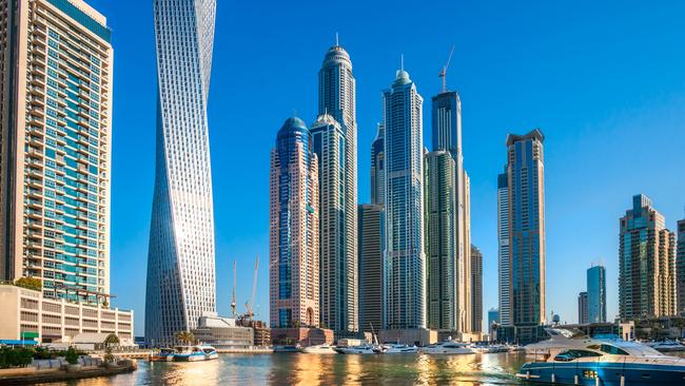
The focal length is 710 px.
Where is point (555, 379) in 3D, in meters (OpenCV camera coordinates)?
(22.77, 19.85, 75.94)

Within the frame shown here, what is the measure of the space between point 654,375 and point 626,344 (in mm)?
5227

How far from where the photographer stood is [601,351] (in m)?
71.3

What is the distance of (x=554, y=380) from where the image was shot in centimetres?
7606

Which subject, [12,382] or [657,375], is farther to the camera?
[12,382]

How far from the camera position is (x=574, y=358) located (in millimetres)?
74375

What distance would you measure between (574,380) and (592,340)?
490 centimetres

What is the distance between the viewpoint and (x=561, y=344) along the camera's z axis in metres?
77.8

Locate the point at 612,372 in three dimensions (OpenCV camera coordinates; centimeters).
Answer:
(2621, 1742, 6900)

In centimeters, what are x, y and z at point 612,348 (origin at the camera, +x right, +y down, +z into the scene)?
(2666, 1533, 7019)

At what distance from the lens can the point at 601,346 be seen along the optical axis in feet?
235

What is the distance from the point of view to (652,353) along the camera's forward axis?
70875 mm

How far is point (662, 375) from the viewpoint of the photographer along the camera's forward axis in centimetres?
6562

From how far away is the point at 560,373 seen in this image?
75125mm

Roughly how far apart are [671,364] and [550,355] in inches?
571

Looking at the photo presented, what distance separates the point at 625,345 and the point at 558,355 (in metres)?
8.45

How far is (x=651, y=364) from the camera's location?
66750mm

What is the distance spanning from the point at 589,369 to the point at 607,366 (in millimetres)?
2095

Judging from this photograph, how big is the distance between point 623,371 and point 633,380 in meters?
1.28
